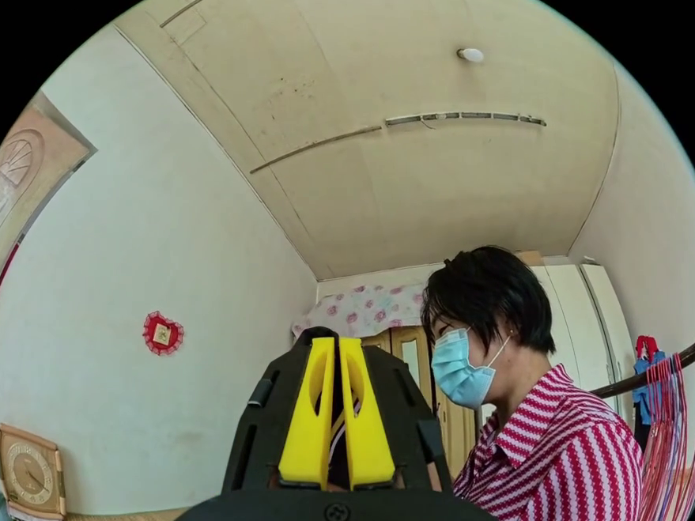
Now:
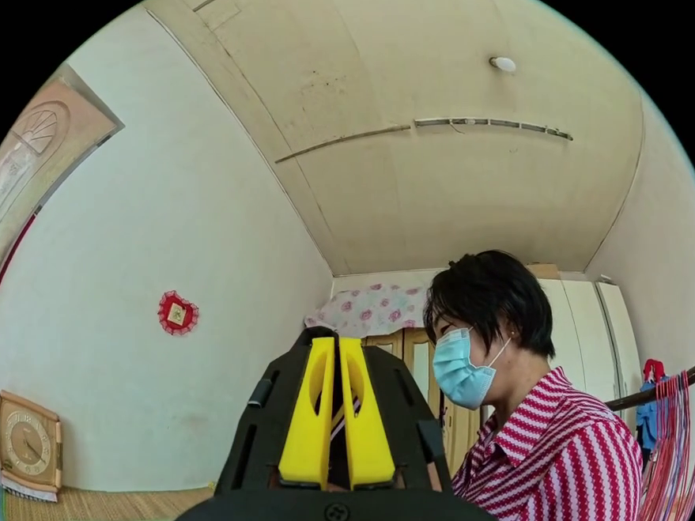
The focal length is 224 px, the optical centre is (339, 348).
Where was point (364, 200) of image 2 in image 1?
[340, 204]
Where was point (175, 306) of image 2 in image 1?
[159, 326]
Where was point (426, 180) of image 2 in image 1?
[401, 179]
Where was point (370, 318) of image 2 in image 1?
[356, 320]
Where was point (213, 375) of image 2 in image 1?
[204, 391]
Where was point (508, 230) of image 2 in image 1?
[486, 221]
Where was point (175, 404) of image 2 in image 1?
[169, 423]
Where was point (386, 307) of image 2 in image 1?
[371, 308]
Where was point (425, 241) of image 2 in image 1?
[405, 239]
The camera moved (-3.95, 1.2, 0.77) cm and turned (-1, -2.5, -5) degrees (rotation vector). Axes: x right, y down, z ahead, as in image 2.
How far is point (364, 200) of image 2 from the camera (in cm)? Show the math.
In image 1: (340, 204)
Lens distortion: too large to triangulate
Depth ≈ 393.5 cm
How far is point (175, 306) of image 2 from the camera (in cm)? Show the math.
In image 1: (159, 326)
Lens distortion: too large to triangulate
Depth ≈ 223.9 cm
